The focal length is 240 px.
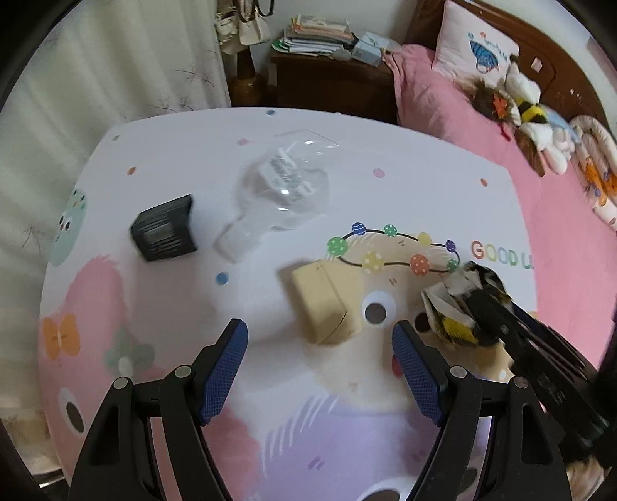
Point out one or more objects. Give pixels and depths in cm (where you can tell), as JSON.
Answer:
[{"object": "curtain", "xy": [96, 76]}, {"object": "clear bulb-shaped plastic bottle", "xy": [281, 189]}, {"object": "dark nightstand", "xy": [332, 81], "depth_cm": 74.1}, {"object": "pink bed", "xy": [457, 115], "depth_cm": 51.2}, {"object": "small beige box", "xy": [323, 305], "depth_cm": 17.5}, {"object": "low table", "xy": [423, 172], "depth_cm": 24.8}]

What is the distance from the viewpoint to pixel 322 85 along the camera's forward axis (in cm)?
76.9

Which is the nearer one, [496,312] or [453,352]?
[496,312]

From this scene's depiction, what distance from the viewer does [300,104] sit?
869 millimetres

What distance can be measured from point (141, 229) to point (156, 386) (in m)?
0.160

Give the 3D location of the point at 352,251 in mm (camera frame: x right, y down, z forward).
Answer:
(31, -11, 210)

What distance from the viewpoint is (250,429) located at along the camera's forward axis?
0.159 m

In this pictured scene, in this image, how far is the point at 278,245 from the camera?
0.682 ft

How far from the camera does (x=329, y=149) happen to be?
24.5 centimetres

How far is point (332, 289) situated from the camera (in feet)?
0.591

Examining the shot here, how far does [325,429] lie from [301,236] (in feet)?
0.563

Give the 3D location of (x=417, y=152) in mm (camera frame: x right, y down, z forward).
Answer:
(125, -140, 257)

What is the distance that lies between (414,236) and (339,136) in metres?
0.146

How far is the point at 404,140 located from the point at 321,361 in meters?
0.274

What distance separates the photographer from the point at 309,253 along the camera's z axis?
0.207m

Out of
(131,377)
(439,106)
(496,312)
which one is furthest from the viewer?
(439,106)

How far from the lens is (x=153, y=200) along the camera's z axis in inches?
8.45

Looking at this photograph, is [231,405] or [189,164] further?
[189,164]
